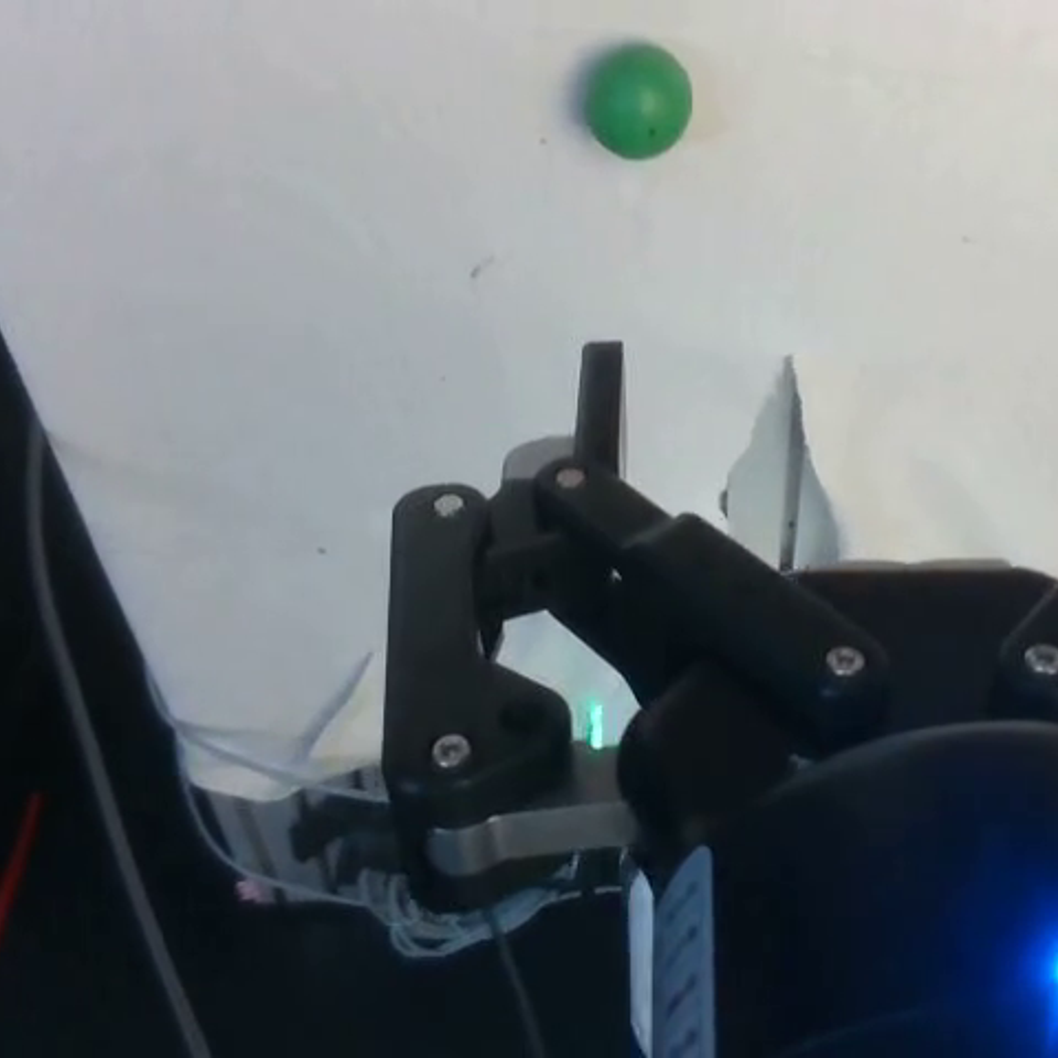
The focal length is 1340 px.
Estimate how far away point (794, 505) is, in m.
0.730
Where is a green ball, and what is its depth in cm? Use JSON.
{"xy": [640, 89], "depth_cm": 52.4}
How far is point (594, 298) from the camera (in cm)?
63.6
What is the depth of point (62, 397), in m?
0.666
